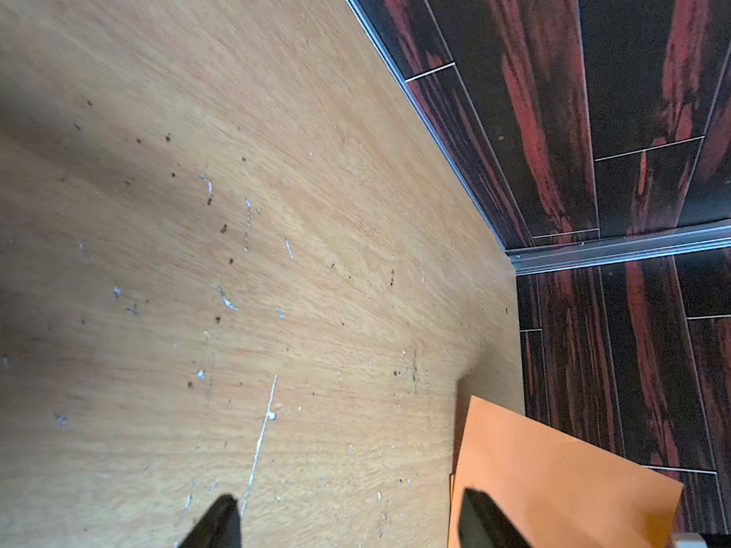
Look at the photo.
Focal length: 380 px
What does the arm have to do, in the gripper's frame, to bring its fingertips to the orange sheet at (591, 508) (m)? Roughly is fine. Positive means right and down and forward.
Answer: +0.20, +0.19, +0.14
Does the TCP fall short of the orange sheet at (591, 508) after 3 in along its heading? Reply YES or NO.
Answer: YES
